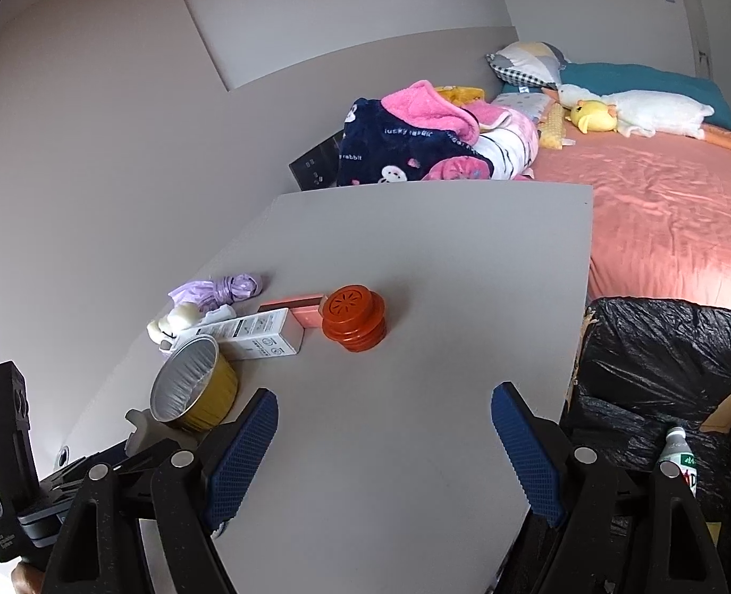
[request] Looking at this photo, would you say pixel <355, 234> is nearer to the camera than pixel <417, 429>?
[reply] No
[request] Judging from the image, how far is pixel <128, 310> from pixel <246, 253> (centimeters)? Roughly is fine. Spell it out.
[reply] Twenty centimetres
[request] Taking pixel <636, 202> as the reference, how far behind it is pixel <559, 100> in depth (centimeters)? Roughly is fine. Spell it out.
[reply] Fifty-two centimetres
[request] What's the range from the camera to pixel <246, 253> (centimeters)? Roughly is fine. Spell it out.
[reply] Forty-three centimetres
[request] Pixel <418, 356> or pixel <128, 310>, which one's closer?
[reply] Pixel <418, 356>
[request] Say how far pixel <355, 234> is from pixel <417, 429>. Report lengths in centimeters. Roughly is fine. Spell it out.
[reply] Twenty-three centimetres
